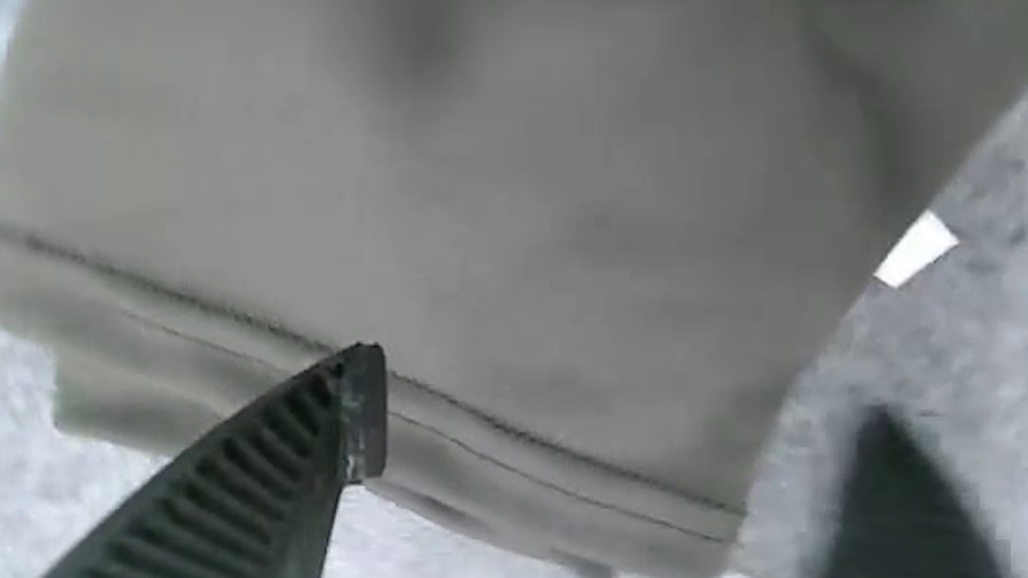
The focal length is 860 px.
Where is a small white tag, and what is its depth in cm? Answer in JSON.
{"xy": [917, 250], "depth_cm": 18.2}
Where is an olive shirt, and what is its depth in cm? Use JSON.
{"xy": [485, 60], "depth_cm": 16.9}
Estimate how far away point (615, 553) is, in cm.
21.7
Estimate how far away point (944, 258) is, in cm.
18.2
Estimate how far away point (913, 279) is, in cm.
18.4
